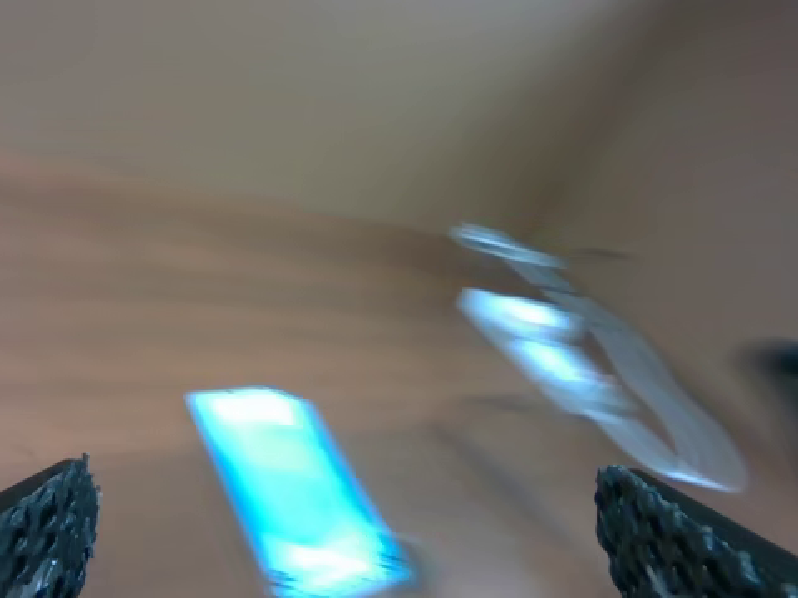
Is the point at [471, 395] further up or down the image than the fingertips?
Up
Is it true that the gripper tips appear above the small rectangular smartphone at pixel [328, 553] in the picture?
Yes
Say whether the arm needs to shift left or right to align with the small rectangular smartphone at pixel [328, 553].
Left
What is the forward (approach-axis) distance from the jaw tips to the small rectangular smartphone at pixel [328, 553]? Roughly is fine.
14 centimeters
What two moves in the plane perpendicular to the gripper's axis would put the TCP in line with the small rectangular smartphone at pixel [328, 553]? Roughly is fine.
Left by 2 centimeters / down by 19 centimeters
